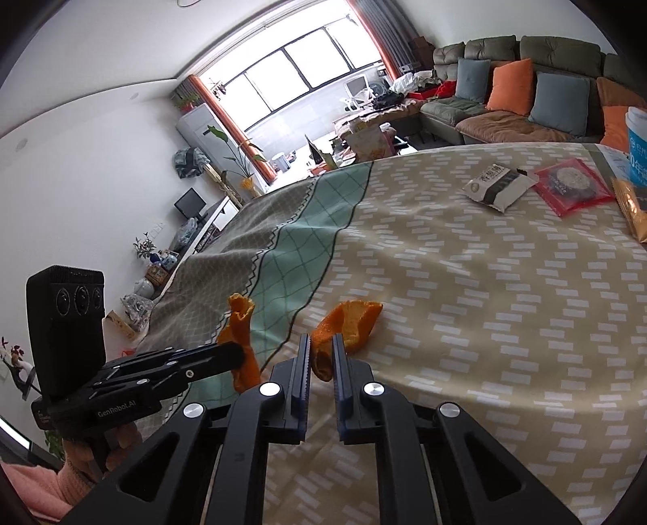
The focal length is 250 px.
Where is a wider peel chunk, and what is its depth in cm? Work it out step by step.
Pixel: (349, 324)
Edges: (325, 316), (359, 350)
Span in pixels = √((359 - 325)² + (350 - 316)²) = 48 px
Actual span ≈ 2.9 cm
Depth = focal length × actual span / span in pixels = 250 × 2.9 / 48 = 15.1 cm
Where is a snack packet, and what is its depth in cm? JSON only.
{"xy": [499, 186], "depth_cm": 15.1}
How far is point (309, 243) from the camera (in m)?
0.244
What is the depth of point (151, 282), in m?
1.752
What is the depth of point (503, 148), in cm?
18.1
